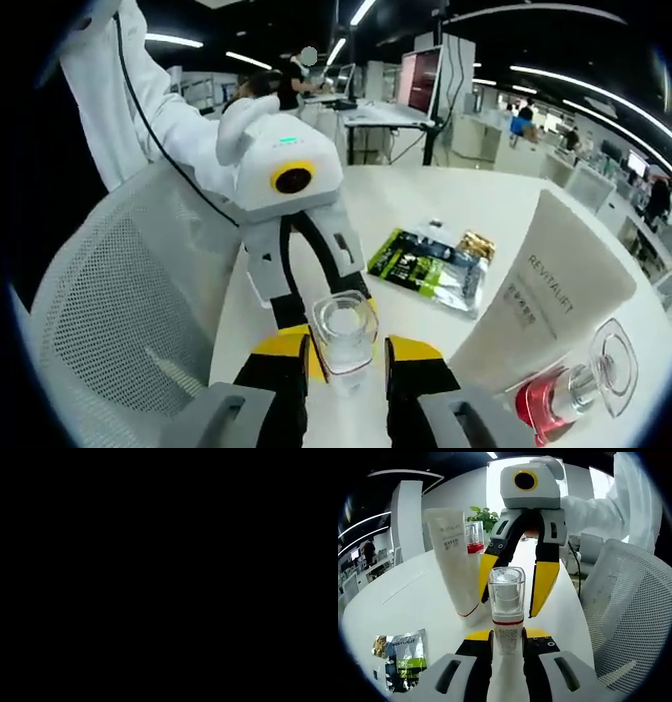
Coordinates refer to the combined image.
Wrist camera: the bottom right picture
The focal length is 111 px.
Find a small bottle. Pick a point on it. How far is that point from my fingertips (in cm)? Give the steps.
Where the fingertips would meet: at (505, 619), depth ≈ 12.4 cm
Small bottle: at (506, 603), depth ≈ 7.9 cm
Forward = object depth − fingertip depth = 7.9 − 12.4 = -4.5 cm
Right of the fingertips ≈ 0.2 cm
Down from the fingertips ≈ -3.1 cm
Straight-line distance = √(forward² + right² + down²) = √((-4.5)² + 0.2² + (-3.1)²) = 5.5 cm
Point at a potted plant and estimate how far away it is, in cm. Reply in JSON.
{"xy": [481, 515], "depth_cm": 79.9}
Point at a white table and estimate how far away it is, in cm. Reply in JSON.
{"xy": [416, 592], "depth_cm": 26.0}
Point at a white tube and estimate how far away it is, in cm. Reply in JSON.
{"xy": [455, 566], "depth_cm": 12.4}
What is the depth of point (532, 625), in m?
0.175
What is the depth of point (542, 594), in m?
0.087
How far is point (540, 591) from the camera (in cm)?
8.7
